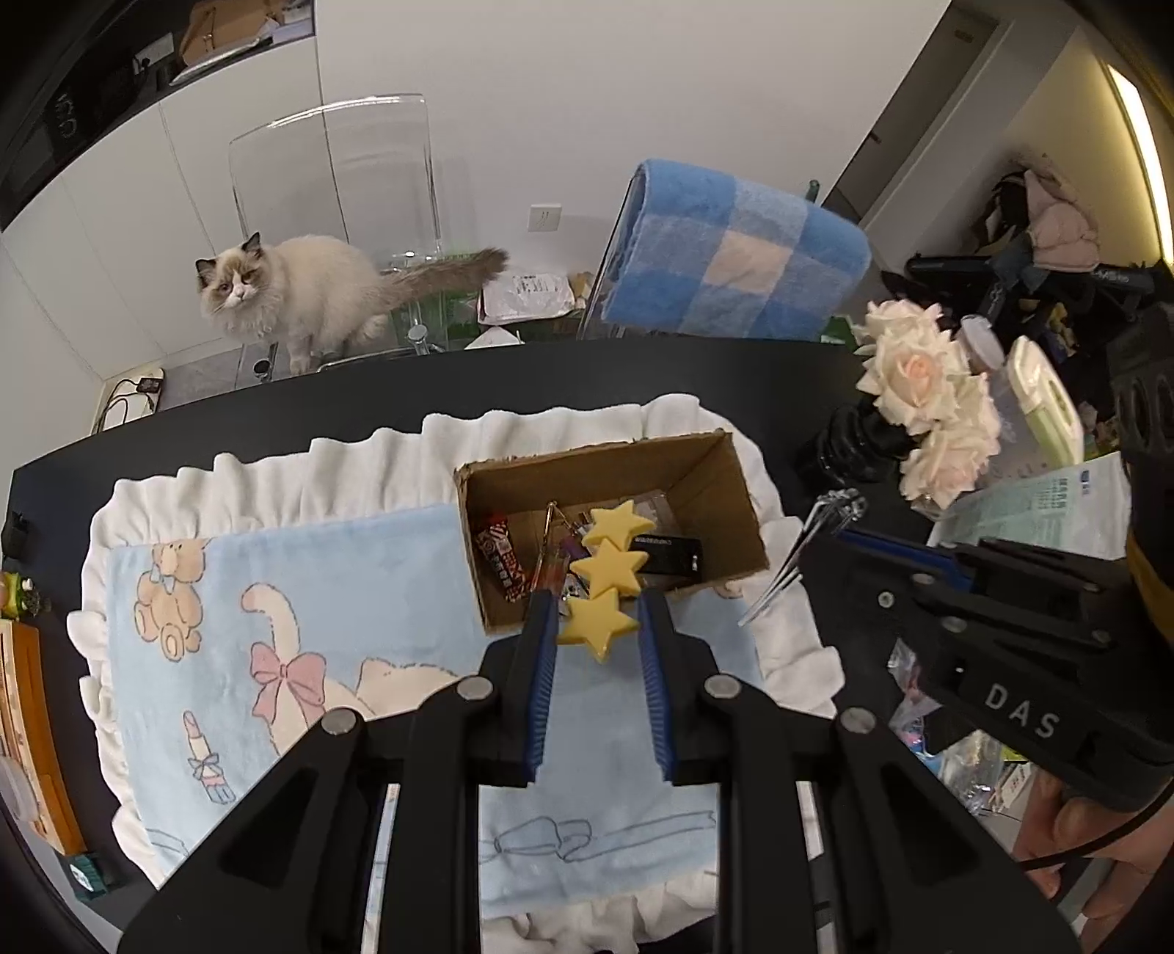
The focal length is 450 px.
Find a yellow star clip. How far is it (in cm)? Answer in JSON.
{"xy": [596, 621], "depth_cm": 10.7}
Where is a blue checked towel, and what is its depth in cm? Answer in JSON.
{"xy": [715, 253], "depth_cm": 55.3}
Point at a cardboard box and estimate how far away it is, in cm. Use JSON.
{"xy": [695, 468], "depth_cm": 34.2}
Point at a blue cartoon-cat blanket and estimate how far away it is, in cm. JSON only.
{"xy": [258, 597], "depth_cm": 29.6}
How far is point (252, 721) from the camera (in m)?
0.256
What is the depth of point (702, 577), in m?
0.354
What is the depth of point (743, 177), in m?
0.945
